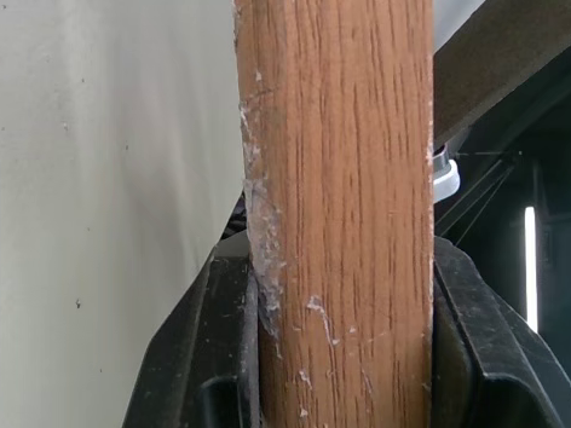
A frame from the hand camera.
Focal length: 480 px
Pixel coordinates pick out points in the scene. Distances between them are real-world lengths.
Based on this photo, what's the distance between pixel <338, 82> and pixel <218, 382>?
Straight line: 0.043 m.
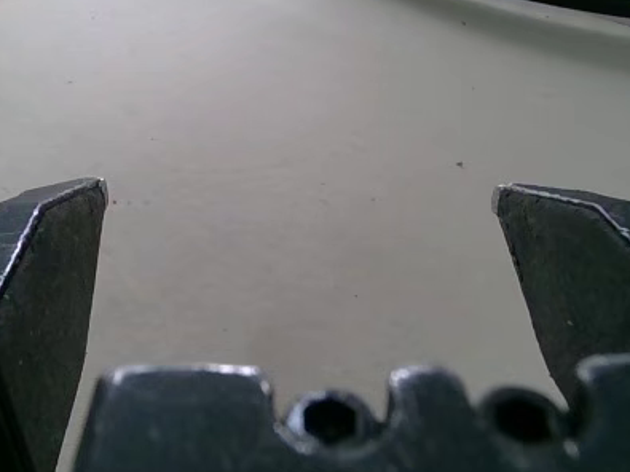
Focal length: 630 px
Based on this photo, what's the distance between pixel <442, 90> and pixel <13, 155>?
Straight line: 0.129 m.
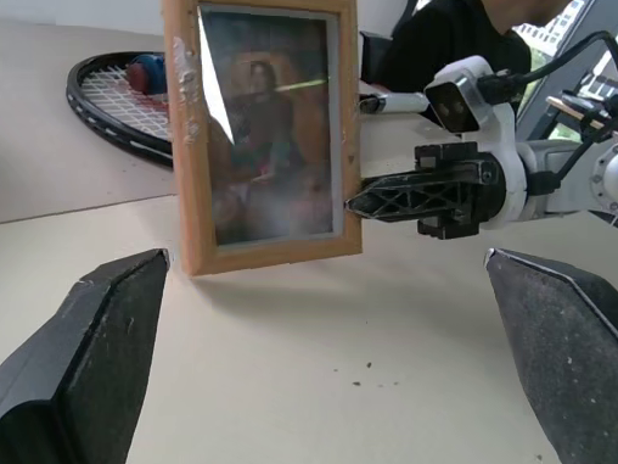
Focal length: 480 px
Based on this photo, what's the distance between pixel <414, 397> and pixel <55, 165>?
Straight line: 0.293 m.
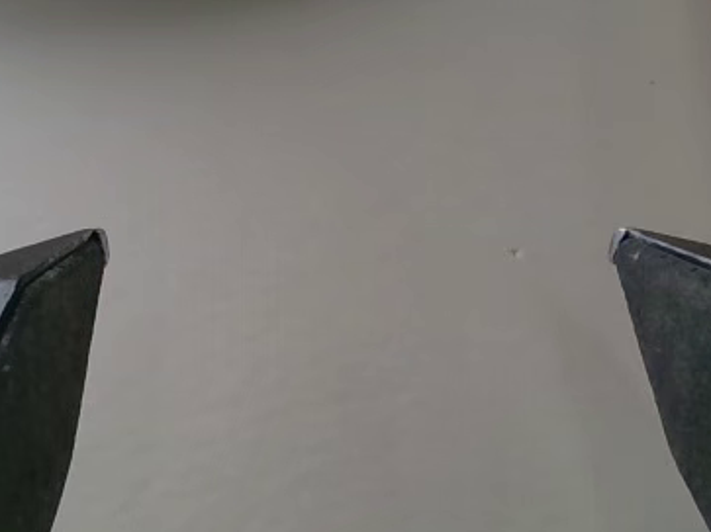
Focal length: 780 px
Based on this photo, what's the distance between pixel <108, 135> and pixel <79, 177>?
Straight line: 0.015 m.
